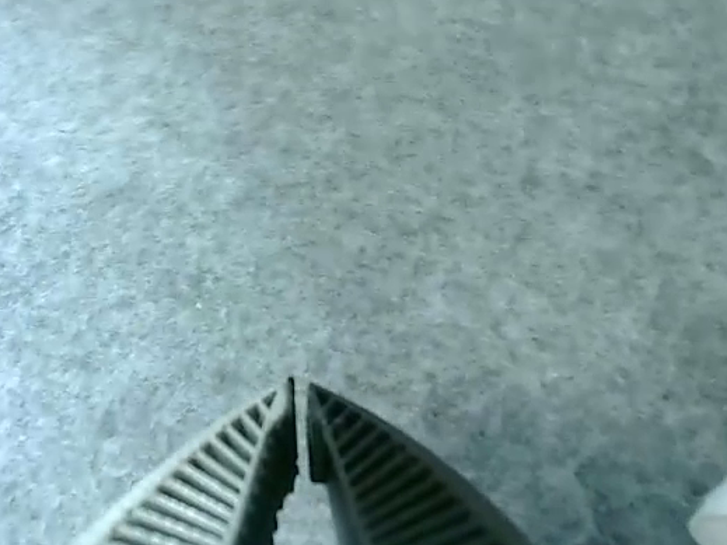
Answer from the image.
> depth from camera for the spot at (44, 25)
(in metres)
Close to 0.271 m.
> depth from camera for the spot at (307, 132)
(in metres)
Close to 0.230 m.
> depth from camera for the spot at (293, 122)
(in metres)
Close to 0.232 m.
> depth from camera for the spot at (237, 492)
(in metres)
Close to 0.096 m.
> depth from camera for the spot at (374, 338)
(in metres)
Close to 0.193 m.
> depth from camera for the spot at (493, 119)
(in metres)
Close to 0.222 m.
